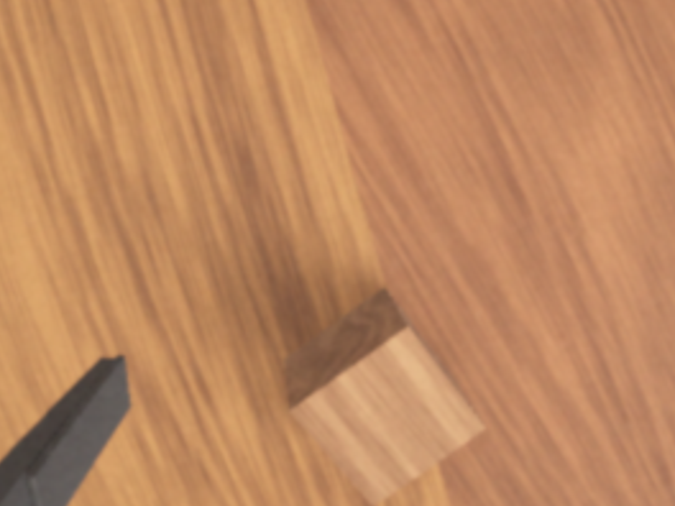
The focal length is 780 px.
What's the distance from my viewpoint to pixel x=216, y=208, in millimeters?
Pixel x=216, y=208 sits about 153 mm away.

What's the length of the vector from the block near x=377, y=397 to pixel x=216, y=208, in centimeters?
I'd say 5 cm.

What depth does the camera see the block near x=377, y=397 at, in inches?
5 in from the camera.

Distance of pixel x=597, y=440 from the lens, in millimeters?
175 mm.

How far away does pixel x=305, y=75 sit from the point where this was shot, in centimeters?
Looks like 15 cm.

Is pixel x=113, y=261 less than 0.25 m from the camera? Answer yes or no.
Yes

